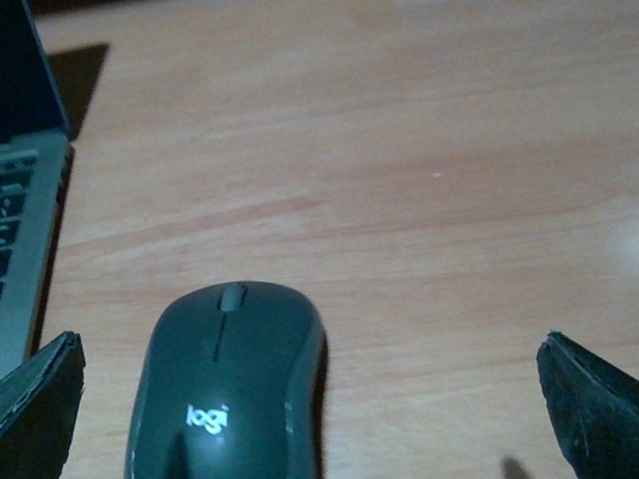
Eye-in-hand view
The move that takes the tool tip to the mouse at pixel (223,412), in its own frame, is two centimetres to the left, six centimetres down and four centimetres forward.
